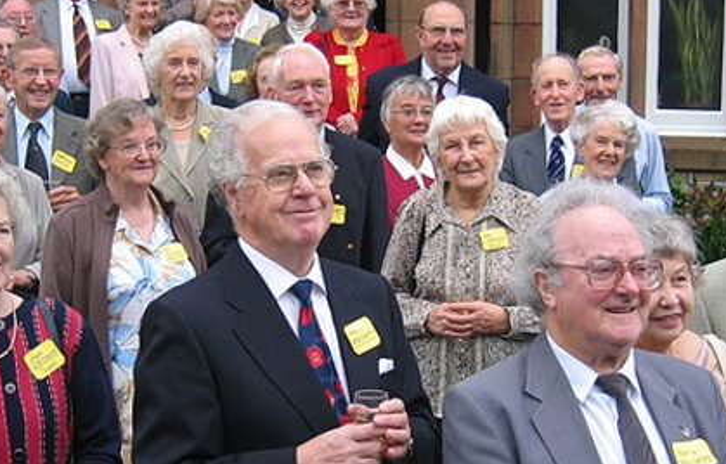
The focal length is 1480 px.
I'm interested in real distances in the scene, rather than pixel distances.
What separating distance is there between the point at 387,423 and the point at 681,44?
9.01m

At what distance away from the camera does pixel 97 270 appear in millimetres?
5221

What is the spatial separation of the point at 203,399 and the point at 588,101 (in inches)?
190

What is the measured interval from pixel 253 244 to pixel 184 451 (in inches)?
21.4

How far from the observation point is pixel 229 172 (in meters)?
3.59

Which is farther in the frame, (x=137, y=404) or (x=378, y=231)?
(x=378, y=231)

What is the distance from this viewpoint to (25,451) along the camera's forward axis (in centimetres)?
400

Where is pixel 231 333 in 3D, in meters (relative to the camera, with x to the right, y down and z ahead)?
(-0.31, 0.24, 3.42)

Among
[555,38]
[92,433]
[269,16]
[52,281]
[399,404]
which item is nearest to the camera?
[399,404]

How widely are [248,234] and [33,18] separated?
6611 mm

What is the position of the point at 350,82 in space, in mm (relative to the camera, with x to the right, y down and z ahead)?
(-71, -874, 8637)

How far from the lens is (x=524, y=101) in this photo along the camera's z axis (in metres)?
11.5

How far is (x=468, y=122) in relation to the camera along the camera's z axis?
5.56 metres

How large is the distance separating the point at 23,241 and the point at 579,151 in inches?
98.8

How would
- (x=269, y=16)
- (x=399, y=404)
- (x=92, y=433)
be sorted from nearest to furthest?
(x=399, y=404) < (x=92, y=433) < (x=269, y=16)

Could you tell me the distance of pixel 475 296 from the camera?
541 cm

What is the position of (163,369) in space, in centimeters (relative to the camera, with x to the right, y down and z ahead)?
(-46, 32, 339)

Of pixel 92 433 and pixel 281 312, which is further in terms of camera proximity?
pixel 92 433

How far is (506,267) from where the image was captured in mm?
5404

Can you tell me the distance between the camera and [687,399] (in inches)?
137

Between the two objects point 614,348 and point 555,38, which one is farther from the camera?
point 555,38

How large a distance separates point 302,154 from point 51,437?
1.15 meters

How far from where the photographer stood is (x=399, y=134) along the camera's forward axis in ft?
22.5
